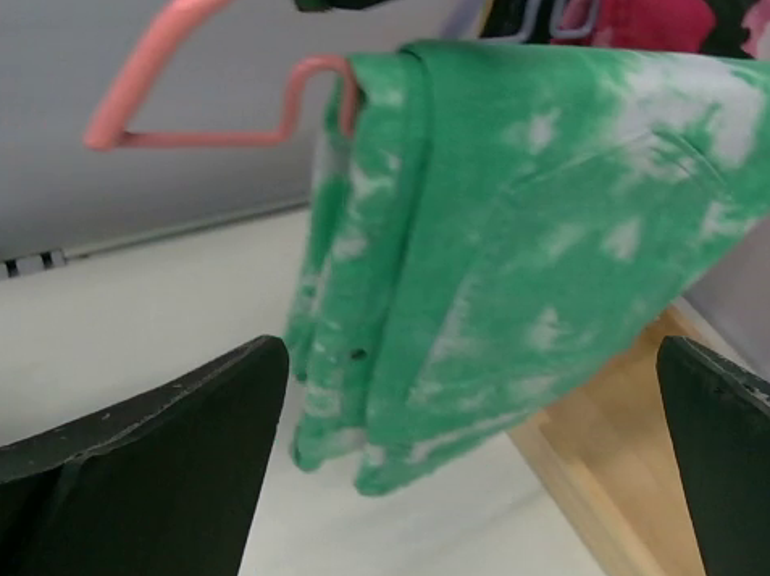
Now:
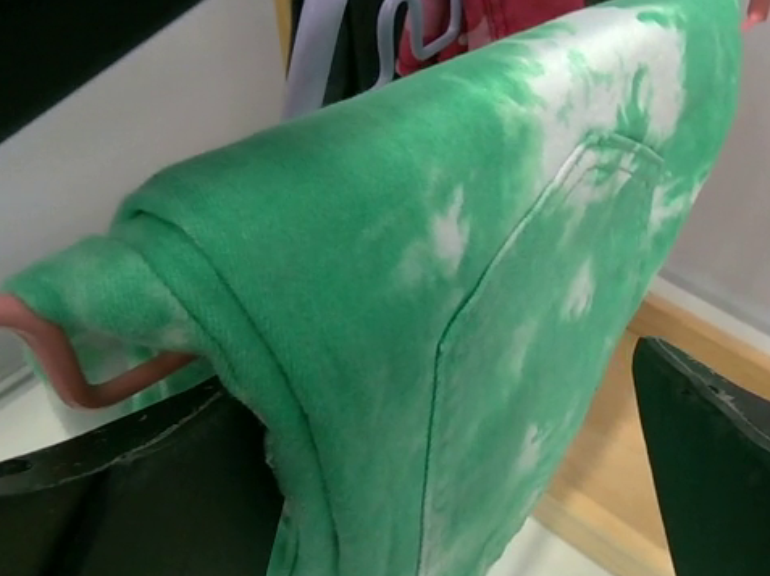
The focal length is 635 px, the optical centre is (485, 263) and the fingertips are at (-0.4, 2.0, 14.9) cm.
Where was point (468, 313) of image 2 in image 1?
[533, 183]
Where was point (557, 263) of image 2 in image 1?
[608, 201]
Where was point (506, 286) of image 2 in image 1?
[564, 186]
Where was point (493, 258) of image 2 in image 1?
[561, 162]
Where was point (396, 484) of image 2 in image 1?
[449, 248]
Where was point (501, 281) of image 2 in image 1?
[562, 180]
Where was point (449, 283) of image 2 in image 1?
[529, 156]
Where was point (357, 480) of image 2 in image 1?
[430, 219]
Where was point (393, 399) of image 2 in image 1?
[470, 196]
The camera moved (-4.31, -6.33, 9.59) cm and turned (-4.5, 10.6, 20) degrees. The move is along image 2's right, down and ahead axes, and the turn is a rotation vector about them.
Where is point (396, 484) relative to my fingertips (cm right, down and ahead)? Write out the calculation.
Same point in image 1: (449, 248)
Lens distortion: small
Corrected for the turn = (449, 248) rotated by (4.5, -10.6, -20) degrees = (319, 232)
Parallax in y = 232 − 484 = -252 px
Pixels from centre = 232 − 263 = -31 px
Depth = (focal length × move down − pixels from centre × move ahead) / parallax = (635 × (-6.33) − (-31) × 9.59) / (-252) = (-4019.55 − (-297.29)) / (-252) = -3722.26 / (-252) = 14.8 cm
Right of the camera = (x − centre x) × depth / focal length = (396 − 485) × 14.8 / 635 = -2.1 cm
Down from the camera = (y − centre y) × depth / focal length = (484 − 263) × 14.8 / 635 = 5.2 cm
Offset = (right, down, depth) − fingertips = (-2.1, 5.2, 14.8) − (-0.4, 2.0, 14.9) = (-1.7, 3.2, -0.1) cm
If I closed now, would that point be between the fingertips? no
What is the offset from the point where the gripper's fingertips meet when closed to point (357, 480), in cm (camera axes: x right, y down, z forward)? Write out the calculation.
Same point in image 1: (430, 219)
Lens distortion: small
Corrected for the turn = (430, 219) rotated by (4.5, -10.6, -20) degrees = (288, 210)
Parallax in y = 210 − 480 = -270 px
Pixels from centre = 210 − 263 = -53 px
Depth = (focal length × move down − pixels from centre × move ahead) / parallax = (635 × (-6.33) − (-53) × 9.59) / (-270) = (-4019.55 − (-508.27)) / (-270) = -3511.28 / (-270) = 13.0 cm
Right of the camera = (x − centre x) × depth / focal length = (357 − 485) × 13.0 / 635 = -2.6 cm
Down from the camera = (y − centre y) × depth / focal length = (480 − 263) × 13.0 / 635 = 4.4 cm
Offset = (right, down, depth) − fingertips = (-2.6, 4.4, 13.0) − (-0.4, 2.0, 14.9) = (-2.2, 2.4, -1.9) cm
If I closed now, would that point be between the fingertips? maybe
